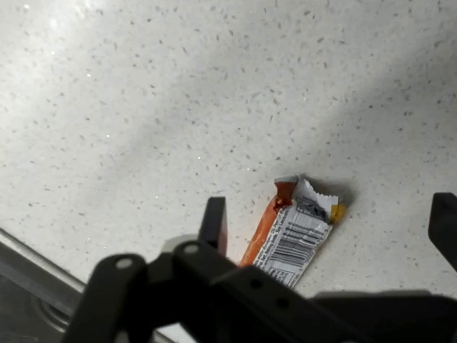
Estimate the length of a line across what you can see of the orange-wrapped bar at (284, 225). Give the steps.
Physical size ~ 4.4 cm
Edge pixels: (262, 216), (323, 243)
Apparent size = sqrt((323 - 262)**2 + (243 - 216)**2) = 67 px
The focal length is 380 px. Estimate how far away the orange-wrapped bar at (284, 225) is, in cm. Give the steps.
Distance from the camera = focal length * physical size / apparent size = 380 * 4.4 / 67 = 25.0 cm
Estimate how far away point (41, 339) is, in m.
0.497
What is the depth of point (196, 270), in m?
0.106
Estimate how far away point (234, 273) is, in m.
0.097
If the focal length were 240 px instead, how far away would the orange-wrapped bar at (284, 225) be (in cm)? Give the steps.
Distance from the camera = focal length * physical size / apparent size = 240 * 4.4 / 67 = 15.8 cm
